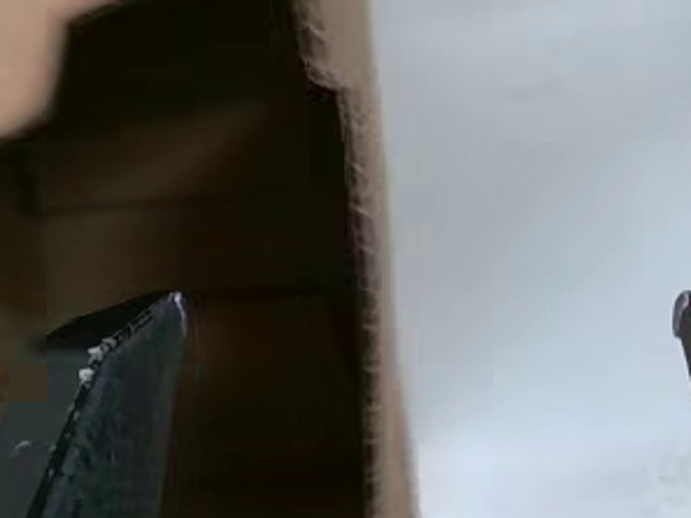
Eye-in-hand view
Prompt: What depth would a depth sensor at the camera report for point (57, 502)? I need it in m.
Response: 0.064

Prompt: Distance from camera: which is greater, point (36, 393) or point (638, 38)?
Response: point (638, 38)

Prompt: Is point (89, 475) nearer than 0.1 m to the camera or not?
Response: Yes.

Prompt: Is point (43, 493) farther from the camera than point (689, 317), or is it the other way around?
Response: point (689, 317)

